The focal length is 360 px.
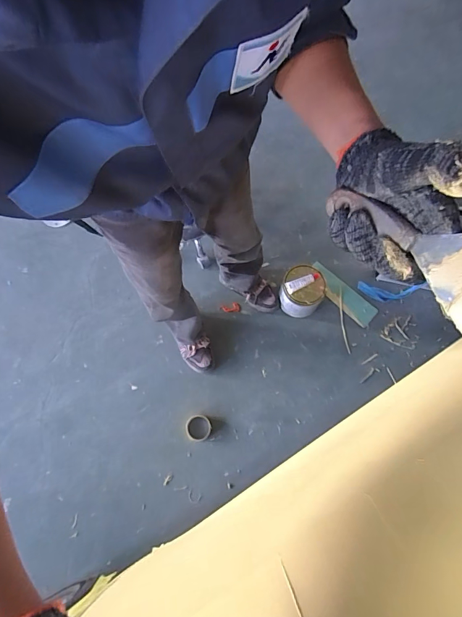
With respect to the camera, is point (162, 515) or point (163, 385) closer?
point (162, 515)

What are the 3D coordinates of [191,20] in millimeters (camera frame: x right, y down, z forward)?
(-20, -145, 182)

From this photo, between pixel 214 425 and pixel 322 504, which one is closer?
pixel 322 504

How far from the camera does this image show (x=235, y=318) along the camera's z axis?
1405 millimetres

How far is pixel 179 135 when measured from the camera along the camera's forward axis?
1.002ft

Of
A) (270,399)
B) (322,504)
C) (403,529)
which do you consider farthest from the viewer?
(270,399)

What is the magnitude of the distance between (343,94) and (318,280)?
994 mm

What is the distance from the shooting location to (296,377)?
1.334m

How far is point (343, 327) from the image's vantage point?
1390 millimetres

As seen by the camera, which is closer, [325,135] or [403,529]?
[403,529]

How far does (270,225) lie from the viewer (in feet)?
5.198

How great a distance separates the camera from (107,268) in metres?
1.470

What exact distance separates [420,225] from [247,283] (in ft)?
3.384

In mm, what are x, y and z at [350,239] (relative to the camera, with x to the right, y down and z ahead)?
(101, -58, 305)

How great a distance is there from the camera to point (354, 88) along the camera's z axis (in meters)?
0.333

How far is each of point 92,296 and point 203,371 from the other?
0.543 m

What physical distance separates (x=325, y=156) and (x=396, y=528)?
1646 mm

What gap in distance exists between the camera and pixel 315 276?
1309 mm

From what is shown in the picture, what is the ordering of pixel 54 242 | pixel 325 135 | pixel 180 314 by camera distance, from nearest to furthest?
1. pixel 325 135
2. pixel 180 314
3. pixel 54 242

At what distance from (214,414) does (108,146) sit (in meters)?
1.105

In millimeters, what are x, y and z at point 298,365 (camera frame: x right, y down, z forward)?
(252, 211, 1346)

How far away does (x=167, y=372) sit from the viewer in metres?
1.340

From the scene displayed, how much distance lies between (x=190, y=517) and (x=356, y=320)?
2.984 feet
